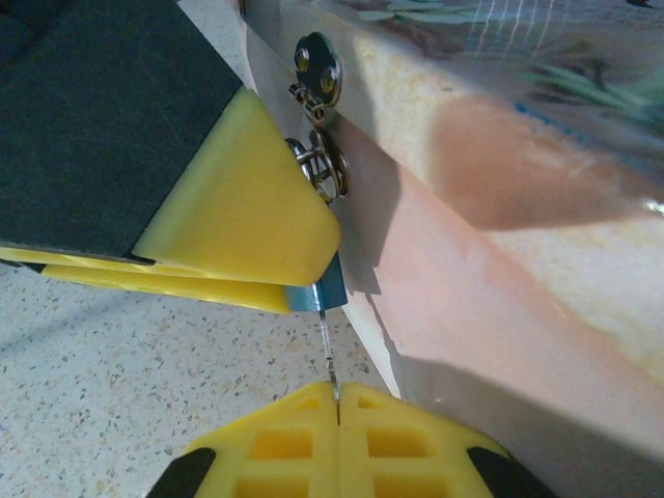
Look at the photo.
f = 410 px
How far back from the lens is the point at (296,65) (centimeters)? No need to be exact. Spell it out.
nine centimetres
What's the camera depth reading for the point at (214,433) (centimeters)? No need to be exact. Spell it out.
seven centimetres
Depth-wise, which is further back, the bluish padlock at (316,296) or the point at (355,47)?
the bluish padlock at (316,296)
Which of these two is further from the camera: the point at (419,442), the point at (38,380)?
the point at (38,380)
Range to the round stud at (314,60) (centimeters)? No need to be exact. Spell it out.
eight centimetres
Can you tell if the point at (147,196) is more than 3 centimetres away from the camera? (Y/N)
Y
